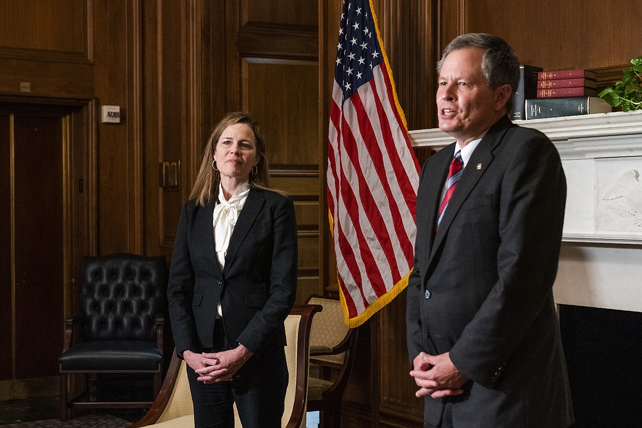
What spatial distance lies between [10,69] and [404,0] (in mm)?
3265

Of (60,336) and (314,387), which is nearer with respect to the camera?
(314,387)

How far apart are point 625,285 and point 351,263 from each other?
1462 mm

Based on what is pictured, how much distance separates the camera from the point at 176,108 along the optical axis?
5.84 metres

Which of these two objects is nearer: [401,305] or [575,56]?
[575,56]

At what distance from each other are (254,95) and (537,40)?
2923 mm

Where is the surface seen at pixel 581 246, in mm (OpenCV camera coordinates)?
(1182, 146, 3160)

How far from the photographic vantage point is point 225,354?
2168mm

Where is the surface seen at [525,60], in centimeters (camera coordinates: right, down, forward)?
(102, -76, 346)

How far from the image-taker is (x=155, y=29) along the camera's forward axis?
591 centimetres

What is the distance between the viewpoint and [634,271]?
298 cm

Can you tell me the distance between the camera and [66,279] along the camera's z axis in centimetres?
577

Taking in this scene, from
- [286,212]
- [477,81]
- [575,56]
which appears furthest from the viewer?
[575,56]

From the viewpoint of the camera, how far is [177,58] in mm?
5824

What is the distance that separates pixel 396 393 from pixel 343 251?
2.86ft

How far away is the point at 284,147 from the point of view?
596cm

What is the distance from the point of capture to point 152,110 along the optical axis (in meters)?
5.92

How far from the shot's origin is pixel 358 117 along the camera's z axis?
12.8ft

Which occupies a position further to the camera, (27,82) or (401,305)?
(27,82)

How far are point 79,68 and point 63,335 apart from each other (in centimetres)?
222

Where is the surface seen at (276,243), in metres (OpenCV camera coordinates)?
(-0.15, 0.10, 2.31)

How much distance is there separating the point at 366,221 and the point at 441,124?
7.11ft

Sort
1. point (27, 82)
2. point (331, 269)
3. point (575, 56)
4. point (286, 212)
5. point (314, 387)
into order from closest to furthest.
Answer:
1. point (286, 212)
2. point (575, 56)
3. point (314, 387)
4. point (331, 269)
5. point (27, 82)
